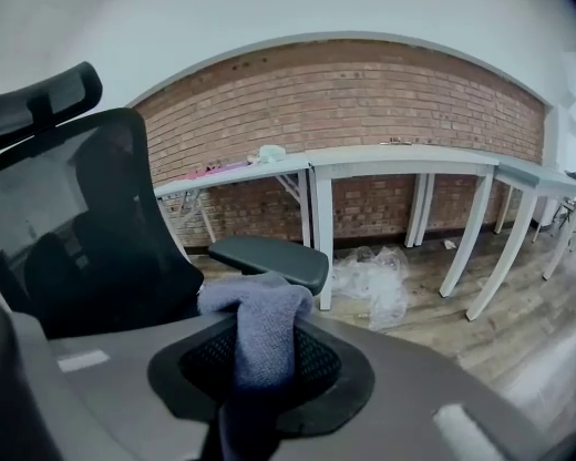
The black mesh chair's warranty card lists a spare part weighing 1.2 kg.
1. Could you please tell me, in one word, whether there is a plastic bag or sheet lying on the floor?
Yes
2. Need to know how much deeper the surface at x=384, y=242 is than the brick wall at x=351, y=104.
421 millimeters.
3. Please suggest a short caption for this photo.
Office chair near white tables
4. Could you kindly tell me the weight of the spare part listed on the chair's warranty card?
The spare part listed on the warranty card weighs 1.2 kg.
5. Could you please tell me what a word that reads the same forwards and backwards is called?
A palindrome
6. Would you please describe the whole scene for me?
The photo shows a room with wooden-look flooring and white tables standing along a wall. A black mesh-backed chair is on the left, and a bluish cloth hangs in the foreground. Crumpled clear plastic lies on the floor under the tables.
